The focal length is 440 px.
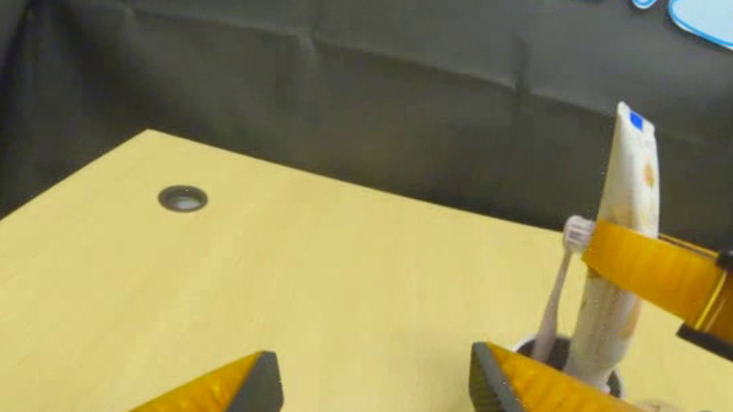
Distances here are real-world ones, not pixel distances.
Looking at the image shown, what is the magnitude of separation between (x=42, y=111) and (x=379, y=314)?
2.693ft

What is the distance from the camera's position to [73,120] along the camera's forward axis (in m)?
0.701

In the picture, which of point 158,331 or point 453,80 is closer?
point 158,331

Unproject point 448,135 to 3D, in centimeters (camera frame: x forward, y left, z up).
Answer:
(63.6, -12.5, 12.0)

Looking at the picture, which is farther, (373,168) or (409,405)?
(373,168)

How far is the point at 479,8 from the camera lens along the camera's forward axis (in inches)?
21.19

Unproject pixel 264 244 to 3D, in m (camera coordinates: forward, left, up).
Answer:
(0.466, 0.112, -0.050)

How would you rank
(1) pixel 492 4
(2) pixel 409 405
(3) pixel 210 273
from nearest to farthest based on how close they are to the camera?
1. (2) pixel 409 405
2. (3) pixel 210 273
3. (1) pixel 492 4

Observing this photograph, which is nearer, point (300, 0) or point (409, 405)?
point (409, 405)

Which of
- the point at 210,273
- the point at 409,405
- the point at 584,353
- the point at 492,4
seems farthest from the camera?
the point at 492,4

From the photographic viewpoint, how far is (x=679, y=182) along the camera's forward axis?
0.597 m

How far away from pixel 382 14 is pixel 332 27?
77mm

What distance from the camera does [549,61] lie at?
1.842 ft

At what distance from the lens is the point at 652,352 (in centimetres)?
40.2

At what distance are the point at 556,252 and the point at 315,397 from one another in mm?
424

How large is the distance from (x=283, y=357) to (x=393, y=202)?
34.0cm

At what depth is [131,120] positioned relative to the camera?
68.6cm

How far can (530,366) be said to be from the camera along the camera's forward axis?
0.419ft

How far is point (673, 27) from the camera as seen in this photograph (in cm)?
50.2

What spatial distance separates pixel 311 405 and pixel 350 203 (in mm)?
344

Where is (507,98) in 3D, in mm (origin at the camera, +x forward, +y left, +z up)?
(598, -211, 177)

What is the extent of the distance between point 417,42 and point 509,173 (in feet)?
0.885

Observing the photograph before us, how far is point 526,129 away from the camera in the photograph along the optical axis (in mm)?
617
